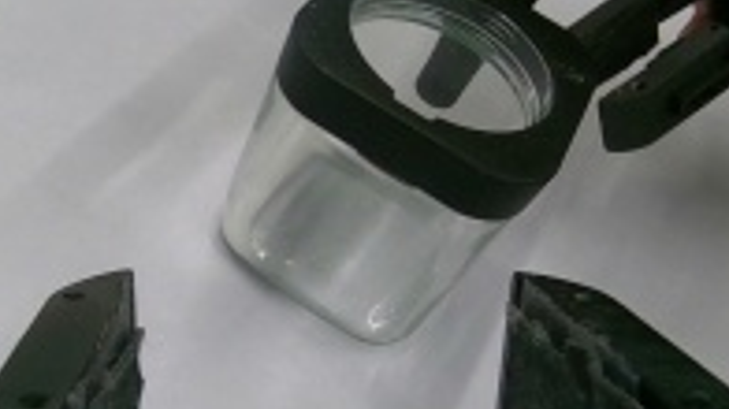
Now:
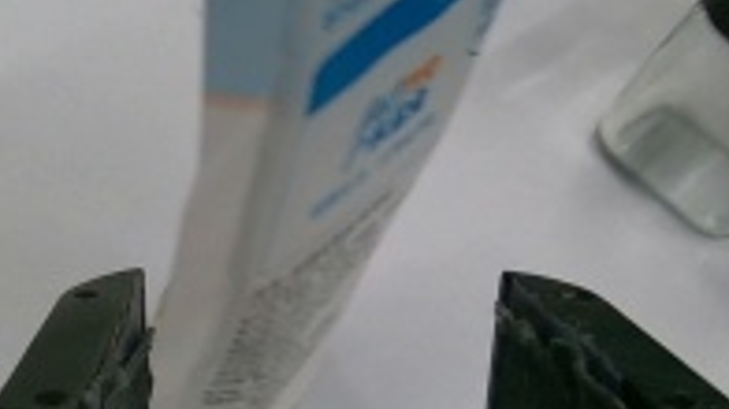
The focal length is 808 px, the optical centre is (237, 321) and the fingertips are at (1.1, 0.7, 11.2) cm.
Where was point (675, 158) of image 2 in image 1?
[326, 239]
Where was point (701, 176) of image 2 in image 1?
[361, 258]
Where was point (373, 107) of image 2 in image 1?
out of view
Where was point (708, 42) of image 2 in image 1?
[302, 122]
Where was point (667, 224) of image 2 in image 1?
[321, 337]
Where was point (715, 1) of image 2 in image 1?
[290, 74]
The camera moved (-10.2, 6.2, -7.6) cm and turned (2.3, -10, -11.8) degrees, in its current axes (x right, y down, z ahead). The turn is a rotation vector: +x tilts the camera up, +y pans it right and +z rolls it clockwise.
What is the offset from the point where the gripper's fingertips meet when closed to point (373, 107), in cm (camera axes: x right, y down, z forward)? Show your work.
Same point in image 1: out of view, so can't triangulate
Depth by eye ≈ 11.6 cm
Right of the camera = (x - centre x) × depth / focal length = (373 - 237) × 11.6 / 808 = 2.0 cm
Down from the camera = (y - centre y) × depth / focal length = (107 - 321) × 11.6 / 808 = -3.1 cm
Offset = (right, down, depth) - fingertips = (2.0, -3.1, 11.6) - (1.1, 0.7, 11.2) = (0.9, -3.8, 0.4) cm
Is that point where the fingertips would close? no
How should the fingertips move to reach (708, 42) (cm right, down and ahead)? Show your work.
Same point in image 1: (302, 122)
Lens distortion: small
With the camera's turn undone = (302, 122) rotated by (-2.3, 10, 11.8) degrees = (483, 182)
Shift in x = 483 - 708 = -225 px
Pixels from centre = 483 - 237 = 246 px
Depth = (focal length × move right - pixels from centre × move ahead) / shift = (808 × (-10.2) - 246 × (-7.6)) / (-225) = (-8241.6 - (-1869.6)) / (-225) = -6372 / (-225) = 28.3 cm
Right of the camera ≈ 16.7 cm
Down from the camera ≈ -9.9 cm
Offset = (right, down, depth) - fingertips = (16.7, -9.9, 28.3) - (1.1, 0.7, 11.2) = (15.6, -10.6, 17.1) cm
Is that point where the fingertips would close? no
